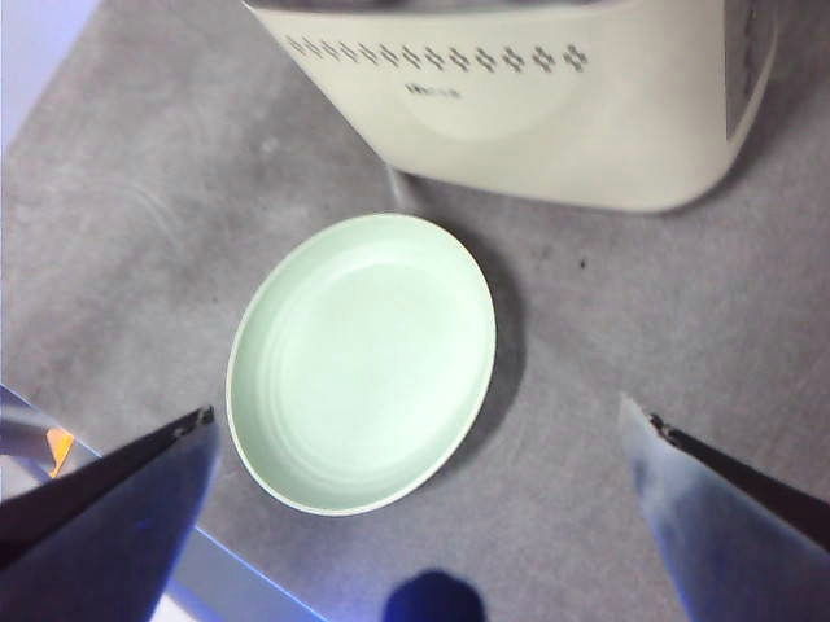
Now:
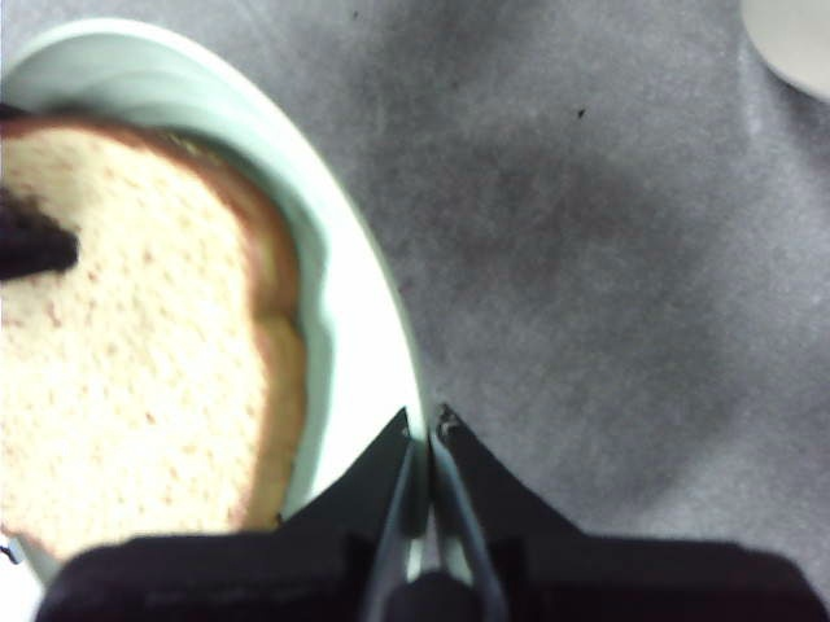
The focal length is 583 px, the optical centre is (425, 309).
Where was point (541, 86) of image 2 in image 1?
[305, 199]
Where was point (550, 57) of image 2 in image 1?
[308, 184]
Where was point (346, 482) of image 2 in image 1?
on the gripper
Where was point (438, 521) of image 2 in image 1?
on the gripper
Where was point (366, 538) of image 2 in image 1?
on the gripper
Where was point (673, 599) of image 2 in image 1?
on the gripper
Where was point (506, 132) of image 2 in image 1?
[290, 225]
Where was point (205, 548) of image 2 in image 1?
on the gripper
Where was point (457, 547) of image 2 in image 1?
on the gripper
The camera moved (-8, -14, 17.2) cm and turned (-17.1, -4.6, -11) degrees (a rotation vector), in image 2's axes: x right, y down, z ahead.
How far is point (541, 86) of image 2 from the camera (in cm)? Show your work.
In image 1: (305, 199)
Lens distortion: small
Without the rotation = (305, 199) rotated by (17.1, 4.6, 11) degrees = (386, -14)
Parallax in x = 386 - 541 = -155 px
Pixels from centre = 386 - 425 = -39 px
Depth = (focal length * move right - pixels from centre * move ahead) / parallax = (583 * (-8) - (-39) * 17.2) / (-155) = (-4664 - (-670.8)) / (-155) = -3993.2 / (-155) = 25.8 cm
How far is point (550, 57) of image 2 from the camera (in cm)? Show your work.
In image 1: (308, 184)
Lens distortion: small
Without the rotation = (308, 184) rotated by (17.1, 4.6, 11) degrees = (391, -32)
Parallax in x = 391 - 550 = -159 px
Pixels from centre = 391 - 425 = -34 px
Depth = (focal length * move right - pixels from centre * move ahead) / parallax = (583 * (-8) - (-34) * 17.2) / (-159) = (-4664 - (-584.8)) / (-159) = -4079.2 / (-159) = 25.7 cm
